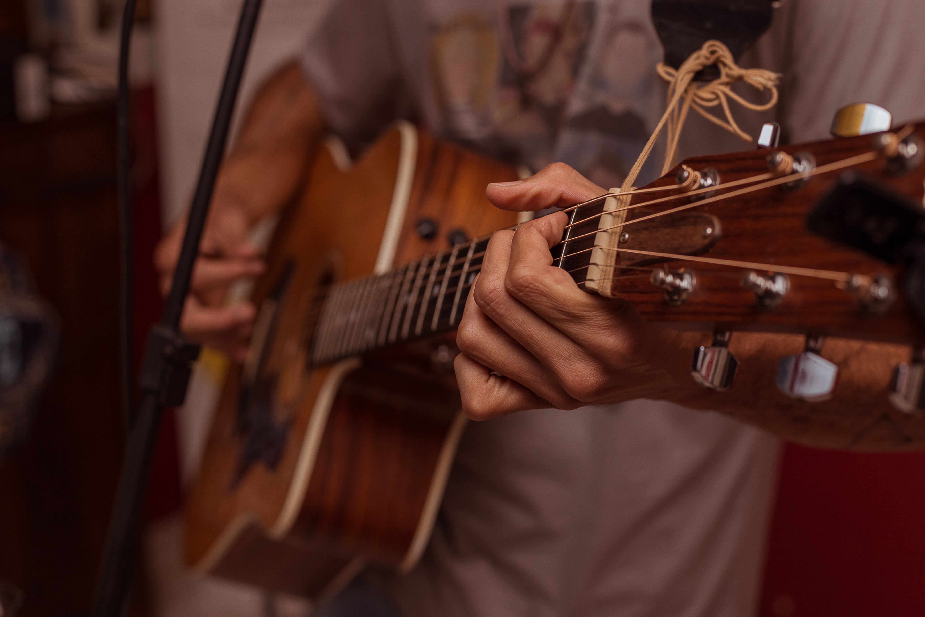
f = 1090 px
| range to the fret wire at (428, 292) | 0.684 m |
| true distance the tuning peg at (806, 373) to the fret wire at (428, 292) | 0.275 m |
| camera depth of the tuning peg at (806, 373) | 0.472 m |
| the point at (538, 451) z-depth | 0.865 m |
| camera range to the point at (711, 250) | 0.501 m |
